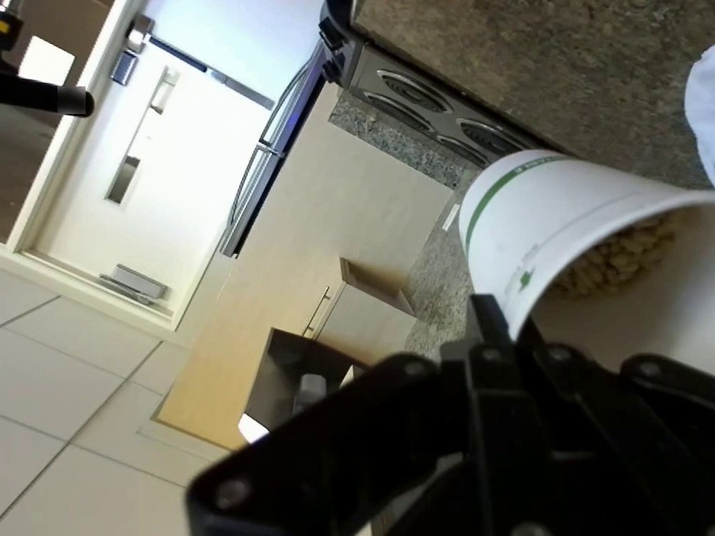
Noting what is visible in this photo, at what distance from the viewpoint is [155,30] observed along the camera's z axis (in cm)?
360.8

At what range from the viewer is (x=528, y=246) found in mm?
153

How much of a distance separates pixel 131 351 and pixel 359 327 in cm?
160.1

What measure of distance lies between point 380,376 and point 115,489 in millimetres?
2313

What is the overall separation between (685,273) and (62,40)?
417.1 centimetres

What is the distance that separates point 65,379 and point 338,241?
1468mm

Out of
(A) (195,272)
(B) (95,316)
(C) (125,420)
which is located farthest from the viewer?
(A) (195,272)

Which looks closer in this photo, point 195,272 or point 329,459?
point 329,459

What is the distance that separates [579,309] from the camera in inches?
8.69

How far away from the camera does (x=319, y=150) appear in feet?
9.45

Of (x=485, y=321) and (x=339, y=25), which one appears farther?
(x=339, y=25)

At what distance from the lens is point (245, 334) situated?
2.94 meters

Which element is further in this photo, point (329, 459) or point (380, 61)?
point (380, 61)

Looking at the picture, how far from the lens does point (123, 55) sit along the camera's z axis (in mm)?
3688

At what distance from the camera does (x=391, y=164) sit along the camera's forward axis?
2940mm

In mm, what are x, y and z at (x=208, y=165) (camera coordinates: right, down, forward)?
(-1013, -702, 3827)

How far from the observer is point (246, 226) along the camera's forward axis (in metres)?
3.16

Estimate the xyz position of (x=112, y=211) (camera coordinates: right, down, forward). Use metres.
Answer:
(-1.664, -0.388, 3.845)

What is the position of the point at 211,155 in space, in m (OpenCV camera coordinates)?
(-0.990, -0.772, 3.817)

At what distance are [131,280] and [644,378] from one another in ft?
13.51

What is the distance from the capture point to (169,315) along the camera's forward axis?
12.943 ft

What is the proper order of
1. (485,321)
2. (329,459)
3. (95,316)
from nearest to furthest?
(329,459) → (485,321) → (95,316)

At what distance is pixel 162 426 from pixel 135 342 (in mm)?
940
